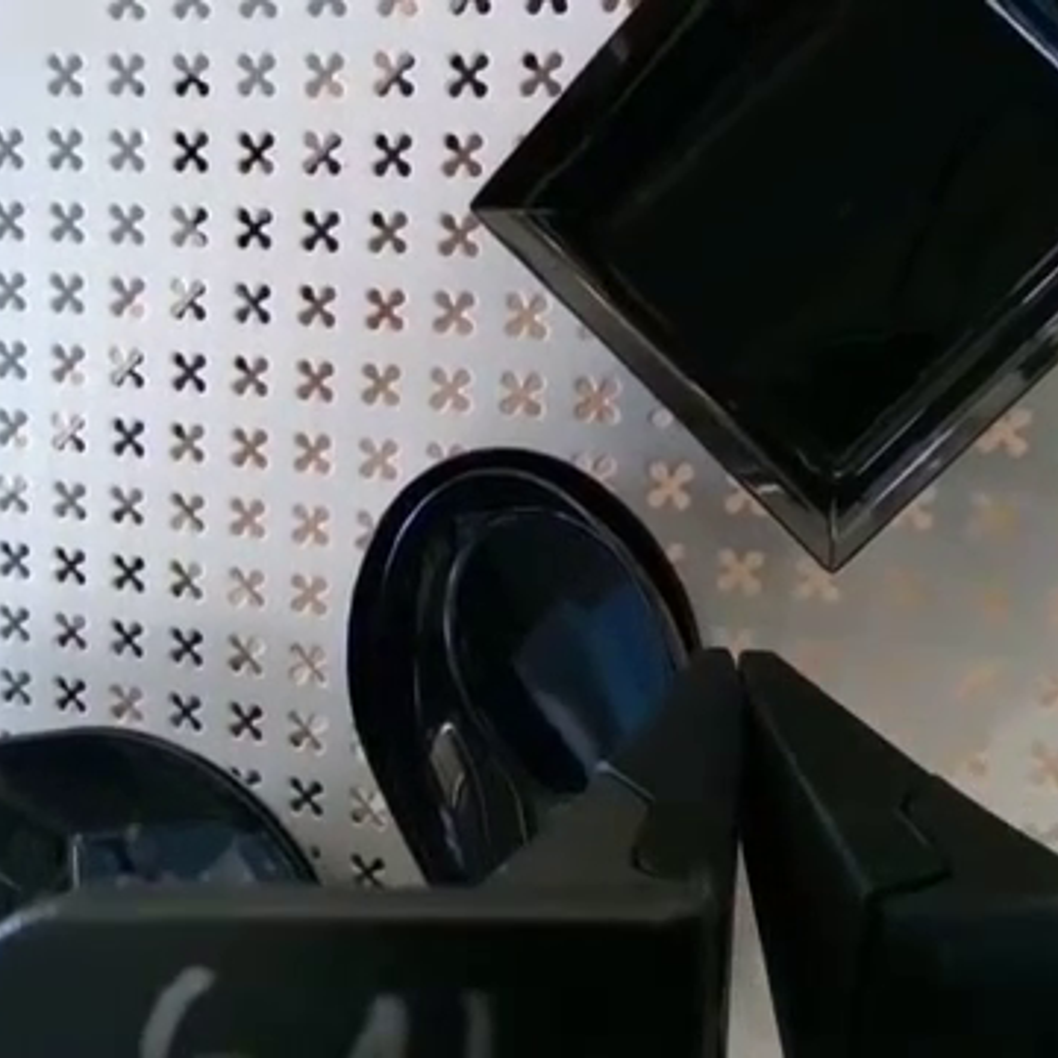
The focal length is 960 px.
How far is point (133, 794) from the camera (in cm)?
14.7
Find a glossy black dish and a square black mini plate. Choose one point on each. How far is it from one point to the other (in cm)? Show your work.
Glossy black dish: at (521, 618), depth ≈ 13.8 cm
Square black mini plate: at (841, 195), depth ≈ 11.6 cm
Gap in the image plane ≈ 6.8 cm
Depth gap = 13.8 - 11.6 = 2.2 cm
Total distance = √(gap in the image plane² + depth gap²) = √(6.8² + 2.2²) = 7.1 cm
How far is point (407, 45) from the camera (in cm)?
13.7
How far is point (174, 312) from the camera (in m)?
0.149
